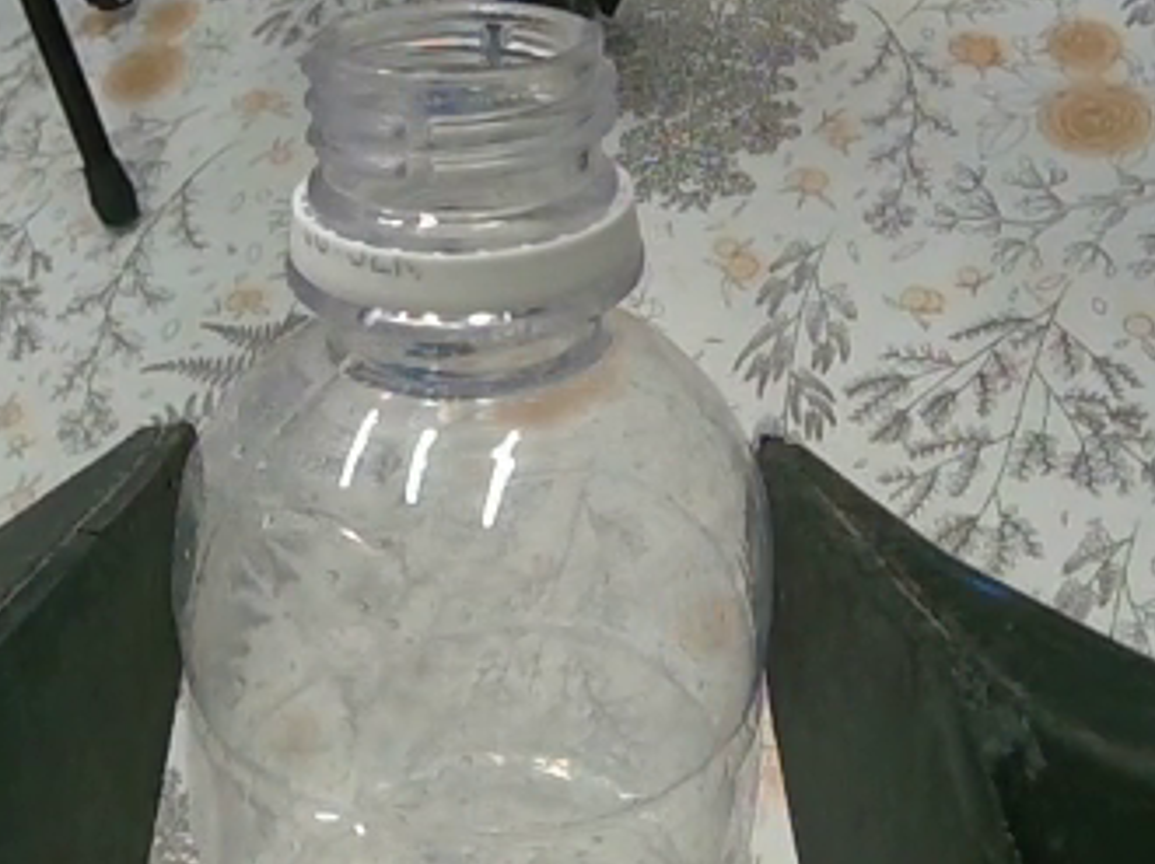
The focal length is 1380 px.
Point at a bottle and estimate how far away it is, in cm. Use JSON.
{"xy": [474, 554], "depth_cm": 11.7}
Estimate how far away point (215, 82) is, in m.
0.617
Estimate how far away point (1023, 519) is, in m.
0.401
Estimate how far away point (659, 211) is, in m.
0.511
